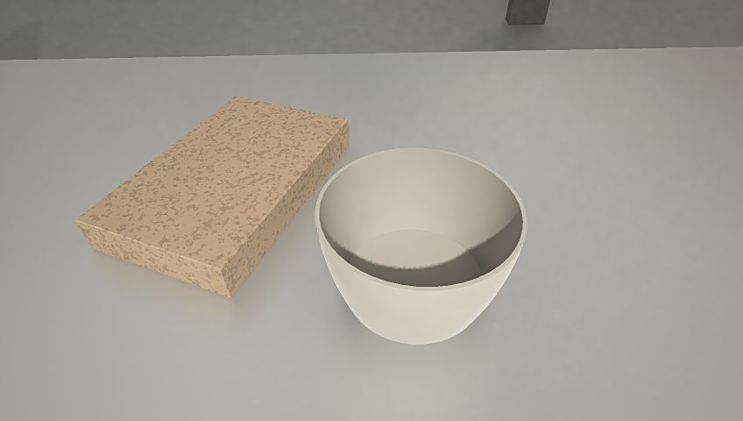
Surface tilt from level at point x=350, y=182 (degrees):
85
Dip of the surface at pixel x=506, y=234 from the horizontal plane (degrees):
81
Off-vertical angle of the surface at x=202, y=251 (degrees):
90
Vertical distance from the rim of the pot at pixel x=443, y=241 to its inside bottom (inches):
3
